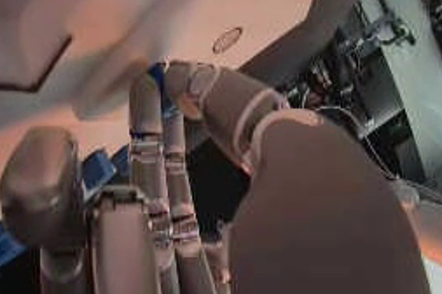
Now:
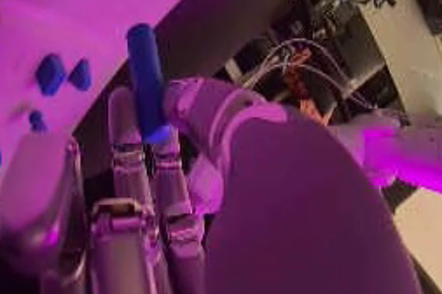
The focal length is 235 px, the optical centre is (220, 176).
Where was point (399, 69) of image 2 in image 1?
[415, 107]
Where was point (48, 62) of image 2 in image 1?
[94, 158]
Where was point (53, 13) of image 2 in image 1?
[104, 120]
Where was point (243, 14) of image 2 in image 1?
[277, 72]
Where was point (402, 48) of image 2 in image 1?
[419, 88]
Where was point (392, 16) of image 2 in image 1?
[411, 55]
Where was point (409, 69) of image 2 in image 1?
[425, 109]
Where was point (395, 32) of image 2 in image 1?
[414, 71]
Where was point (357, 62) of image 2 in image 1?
[375, 102]
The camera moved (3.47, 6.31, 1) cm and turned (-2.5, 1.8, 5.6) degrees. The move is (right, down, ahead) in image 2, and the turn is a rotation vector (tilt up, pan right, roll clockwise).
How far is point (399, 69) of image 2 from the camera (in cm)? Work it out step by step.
Same point in image 1: (415, 107)
Lens distortion: too large to triangulate
Depth ≈ 221.8 cm
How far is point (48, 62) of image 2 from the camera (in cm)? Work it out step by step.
Same point in image 1: (94, 158)
Lens distortion: too large to triangulate
Depth ≈ 14.4 cm
